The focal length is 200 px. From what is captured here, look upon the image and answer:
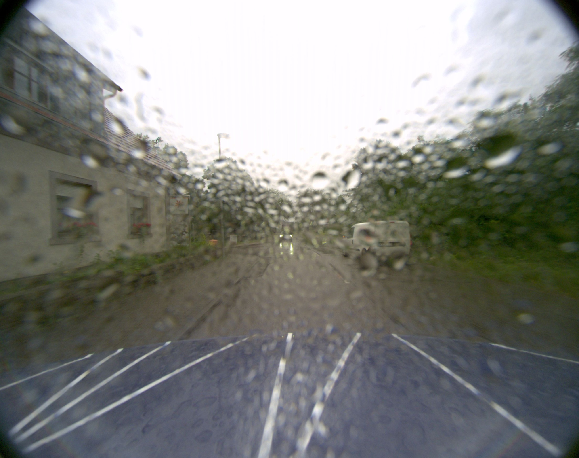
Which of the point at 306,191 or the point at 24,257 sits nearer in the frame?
the point at 24,257

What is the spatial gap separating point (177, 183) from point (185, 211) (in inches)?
85.1

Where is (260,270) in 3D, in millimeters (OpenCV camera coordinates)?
(-1293, 1667, 8700)

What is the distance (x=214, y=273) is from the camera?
7607 millimetres

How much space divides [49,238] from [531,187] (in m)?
14.6

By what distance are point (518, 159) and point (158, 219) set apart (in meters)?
13.0

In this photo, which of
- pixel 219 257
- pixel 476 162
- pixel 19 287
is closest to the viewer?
pixel 19 287

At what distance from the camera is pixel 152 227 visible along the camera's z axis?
29.0 feet

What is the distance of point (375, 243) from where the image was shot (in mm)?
7838

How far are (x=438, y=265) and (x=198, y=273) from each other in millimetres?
9129

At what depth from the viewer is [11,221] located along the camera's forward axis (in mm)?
4381

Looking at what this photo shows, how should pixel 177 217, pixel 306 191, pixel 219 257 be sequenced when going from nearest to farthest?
pixel 177 217 → pixel 219 257 → pixel 306 191

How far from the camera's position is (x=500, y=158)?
22.2 ft

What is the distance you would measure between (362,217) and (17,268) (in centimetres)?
1924

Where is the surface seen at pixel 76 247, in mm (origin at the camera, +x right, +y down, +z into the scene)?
(-5908, 439, 5622)

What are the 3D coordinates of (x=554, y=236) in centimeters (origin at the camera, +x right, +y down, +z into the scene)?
(755, 14, 582)

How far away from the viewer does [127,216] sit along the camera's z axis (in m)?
7.45

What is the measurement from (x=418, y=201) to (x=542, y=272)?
24.4 ft

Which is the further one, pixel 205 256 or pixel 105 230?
pixel 205 256

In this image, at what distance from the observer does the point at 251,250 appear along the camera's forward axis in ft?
56.3

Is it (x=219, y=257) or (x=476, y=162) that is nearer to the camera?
(x=476, y=162)

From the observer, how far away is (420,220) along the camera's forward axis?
397 inches

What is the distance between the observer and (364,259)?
8.37m
